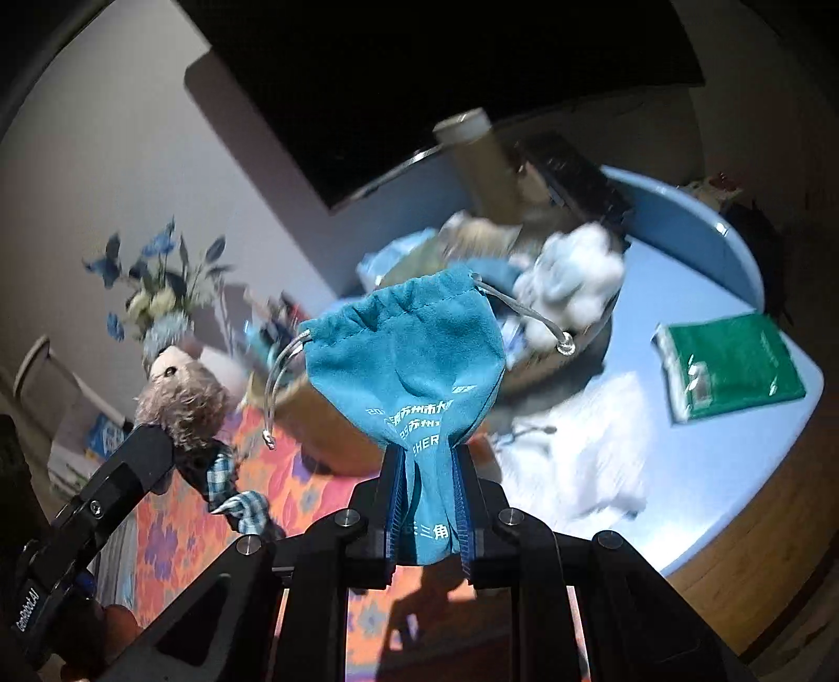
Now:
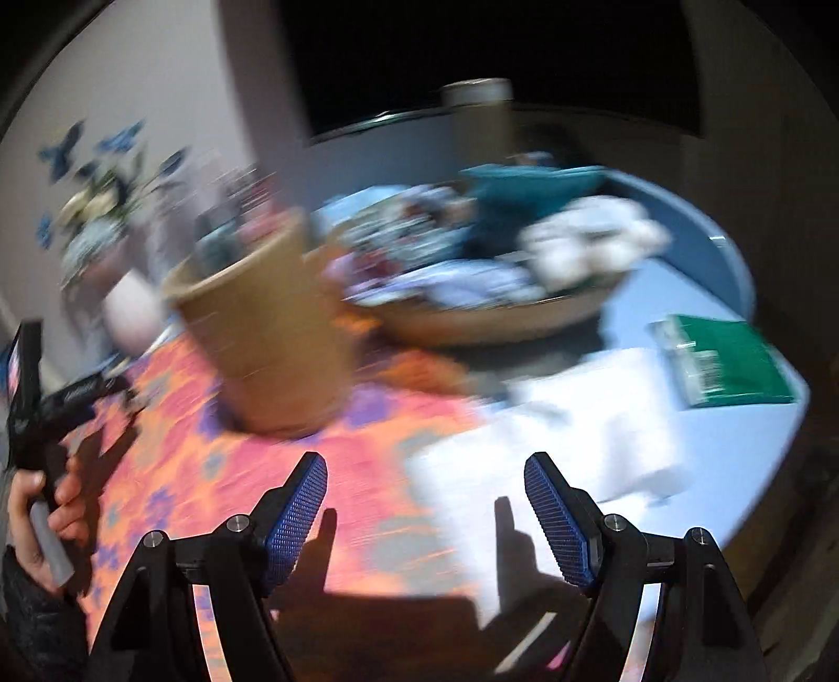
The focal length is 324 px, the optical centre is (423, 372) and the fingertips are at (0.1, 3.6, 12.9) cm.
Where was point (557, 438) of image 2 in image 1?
[543, 468]
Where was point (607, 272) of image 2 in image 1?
[578, 329]
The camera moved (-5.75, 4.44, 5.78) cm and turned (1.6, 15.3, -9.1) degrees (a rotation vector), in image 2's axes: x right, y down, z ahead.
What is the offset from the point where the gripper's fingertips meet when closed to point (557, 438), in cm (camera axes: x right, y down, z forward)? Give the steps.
In image 1: (543, 468)
Lens distortion: small
Without the rotation = (543, 468) rotated by (-1.6, -15.3, 9.1) degrees = (436, 483)
Shift in x = 436 - 557 = -121 px
Pixels from centre = 436 - 423 = 13 px
Depth = (focal length * move right - pixels from centre * move ahead) / shift = (324 * (-5.75) - 13 * 5.78) / (-121) = (-1863 - 75.14) / (-121) = -1938.14 / (-121) = 16.0 cm
Right of the camera ~ 7.1 cm
Down from the camera ~ 3.5 cm
From the fingertips = (right, down, depth) - fingertips = (7.1, 3.5, 16.0) - (0.1, 3.6, 12.9) = (7.0, -0.1, 3.1) cm
Between the fingers? no
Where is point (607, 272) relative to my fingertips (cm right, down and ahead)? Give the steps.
In image 1: (578, 329)
Lens distortion: too large to triangulate
Estimated depth ~ 15.6 cm
Right of the camera ~ 10.4 cm
Down from the camera ~ -5.7 cm
From the fingertips = (right, down, depth) - fingertips = (10.4, -5.7, 15.6) - (0.1, 3.6, 12.9) = (10.3, -9.3, 2.7) cm
Between the fingers? no
